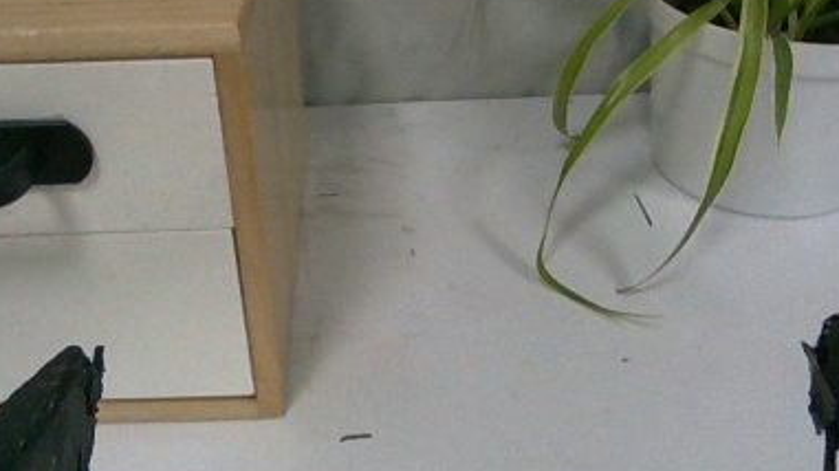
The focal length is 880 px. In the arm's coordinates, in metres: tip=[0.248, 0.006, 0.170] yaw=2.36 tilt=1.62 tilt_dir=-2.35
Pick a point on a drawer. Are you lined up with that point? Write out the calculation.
Drawer: at (159, 133)
Spot straight below the gripper: below the image
Offset right in the image ≈ -0.087 m
Offset up in the image ≈ 0.234 m
Image right, in the arm's axes = (cos(yaw), sin(yaw)) = (cos(2.36), sin(2.36)) = (-0.710, 0.704)
Image up, in the arm's axes = (-sin(yaw), cos(yaw)) = (-0.704, -0.710)
Move = offset right · image right + offset up · image up = -0.087 · (-0.710, 0.704) + 0.234 · (-0.704, -0.710) = (-0.103, -0.227) m
Target = tip + move = (0.248, 0.006) + (-0.103, -0.227) = (0.145, -0.221) m
Distance to move = √((-0.103)² + (-0.227)²) = 0.249 m
Lined up (within 0.02 m)? 0.249 ≥ 0.02, so no
